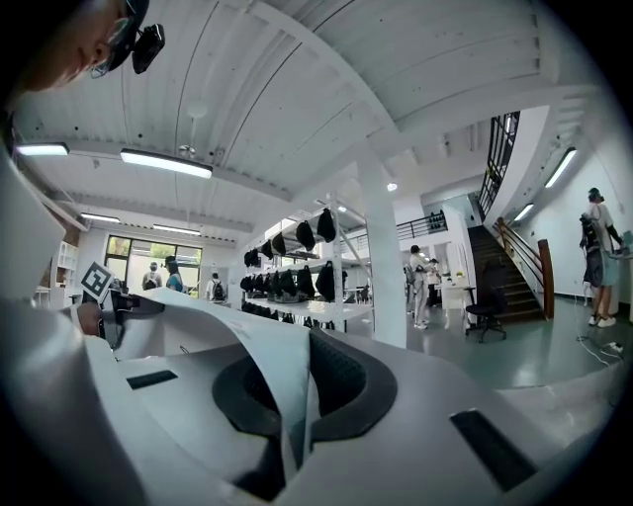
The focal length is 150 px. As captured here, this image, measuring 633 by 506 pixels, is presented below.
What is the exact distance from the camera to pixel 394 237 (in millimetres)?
1255

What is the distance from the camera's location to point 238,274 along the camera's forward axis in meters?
4.687

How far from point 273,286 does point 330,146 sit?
1.786 m

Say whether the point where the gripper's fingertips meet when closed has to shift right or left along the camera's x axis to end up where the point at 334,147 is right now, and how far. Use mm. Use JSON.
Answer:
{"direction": "right", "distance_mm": 261}

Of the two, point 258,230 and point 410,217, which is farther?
point 410,217

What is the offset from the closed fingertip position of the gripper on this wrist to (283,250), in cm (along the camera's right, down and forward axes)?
(-31.9, -9.4, 144.6)

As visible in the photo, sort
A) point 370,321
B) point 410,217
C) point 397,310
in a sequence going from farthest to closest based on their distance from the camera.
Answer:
point 410,217 → point 370,321 → point 397,310

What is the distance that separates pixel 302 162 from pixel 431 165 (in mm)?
6497

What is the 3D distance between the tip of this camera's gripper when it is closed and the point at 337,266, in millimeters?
923

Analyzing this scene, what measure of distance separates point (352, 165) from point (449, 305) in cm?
299.6

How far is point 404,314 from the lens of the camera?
1.147 m

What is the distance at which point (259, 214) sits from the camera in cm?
326.7

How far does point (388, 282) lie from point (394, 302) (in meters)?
0.184

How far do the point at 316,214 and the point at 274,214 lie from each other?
79.10 inches

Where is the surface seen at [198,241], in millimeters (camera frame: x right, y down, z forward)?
(-3682, -407, 4065)

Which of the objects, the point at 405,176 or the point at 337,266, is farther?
the point at 405,176

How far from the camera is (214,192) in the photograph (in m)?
2.304

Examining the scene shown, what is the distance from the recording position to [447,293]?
2155 mm

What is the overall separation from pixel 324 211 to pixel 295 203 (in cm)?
150.9

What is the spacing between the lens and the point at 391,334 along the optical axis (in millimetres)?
1098

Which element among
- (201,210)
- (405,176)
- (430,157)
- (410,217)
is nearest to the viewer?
(201,210)

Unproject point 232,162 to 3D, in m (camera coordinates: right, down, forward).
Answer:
(-1.112, -1.258, 1.716)

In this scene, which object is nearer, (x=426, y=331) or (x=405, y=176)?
(x=426, y=331)

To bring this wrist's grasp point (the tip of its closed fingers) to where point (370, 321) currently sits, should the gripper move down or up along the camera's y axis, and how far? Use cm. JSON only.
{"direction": "down", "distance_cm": 161.1}

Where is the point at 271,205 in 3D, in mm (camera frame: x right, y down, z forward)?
(-877, -1012, 2925)

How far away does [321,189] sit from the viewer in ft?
6.841

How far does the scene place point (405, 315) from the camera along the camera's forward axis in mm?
1152
